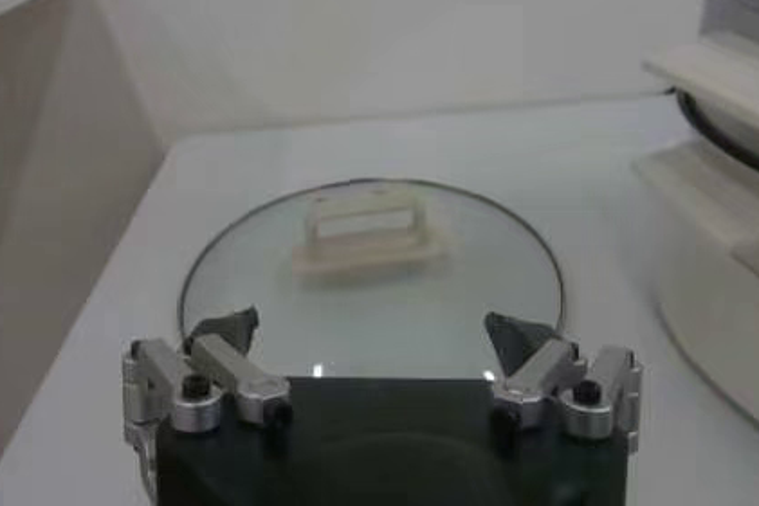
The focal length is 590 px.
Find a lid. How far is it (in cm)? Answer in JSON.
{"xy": [372, 265], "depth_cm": 46.0}
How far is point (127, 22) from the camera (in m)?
0.649
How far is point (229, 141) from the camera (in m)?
0.678
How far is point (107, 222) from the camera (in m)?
0.776
